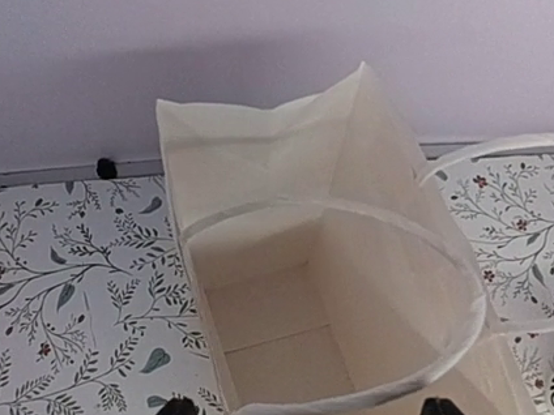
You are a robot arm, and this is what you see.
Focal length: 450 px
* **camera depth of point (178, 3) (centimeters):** 34
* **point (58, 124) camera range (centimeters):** 44
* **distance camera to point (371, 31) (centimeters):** 38
